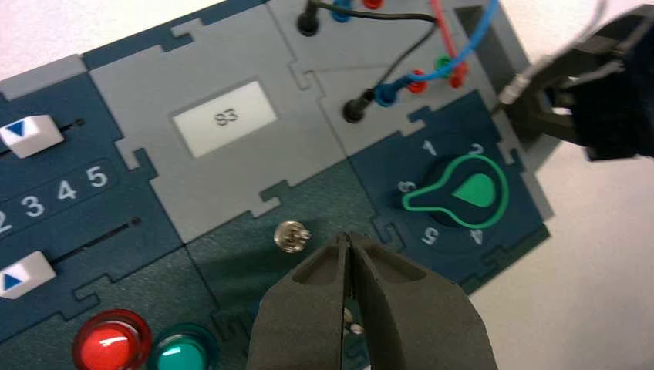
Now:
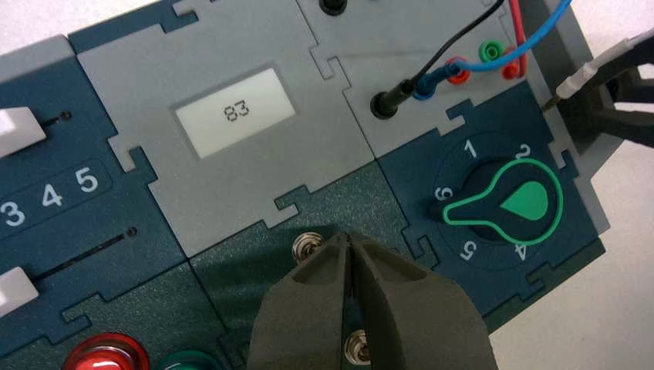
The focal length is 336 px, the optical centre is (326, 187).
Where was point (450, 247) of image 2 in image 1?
[414, 233]
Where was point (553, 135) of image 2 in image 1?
[502, 136]
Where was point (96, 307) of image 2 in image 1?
[105, 287]
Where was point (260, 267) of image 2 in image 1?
[247, 251]
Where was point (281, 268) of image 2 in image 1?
[267, 252]
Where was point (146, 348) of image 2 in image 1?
[148, 323]
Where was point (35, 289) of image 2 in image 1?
[53, 270]
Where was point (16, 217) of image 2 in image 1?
[36, 209]
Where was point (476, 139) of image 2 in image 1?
[433, 140]
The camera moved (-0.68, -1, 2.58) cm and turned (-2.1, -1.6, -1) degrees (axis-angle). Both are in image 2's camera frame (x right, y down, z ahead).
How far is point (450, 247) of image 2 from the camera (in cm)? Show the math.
Match in image 1: (414, 233)
Lens distortion: small
Without the rotation = (414, 233) rotated by (2.1, 1.6, 1) degrees = (423, 222)
Shift in x = 423 - 450 = -27 px
Pixels from centre = 423 - 326 = 97 px
Depth = (focal length · move right - pixels from centre · move ahead) / shift = (336 · (-0.68) - 97 · 2.58) / (-27) = (-228.48 - 250.26) / (-27) = -478.74 / (-27) = 17.7 cm
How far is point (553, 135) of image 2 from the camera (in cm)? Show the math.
Match in image 1: (502, 136)
Lens distortion: small
Without the rotation = (502, 136) rotated by (2.1, 1.6, 1) degrees = (516, 126)
Shift in x = 516 - 553 = -37 px
Pixels from centre = 516 - 326 = 190 px
Depth = (focal length · move right - pixels from centre · move ahead) / shift = (336 · (-0.68) - 190 · 2.58) / (-37) = (-228.48 - 490.2) / (-37) = -718.68 / (-37) = 19.4 cm
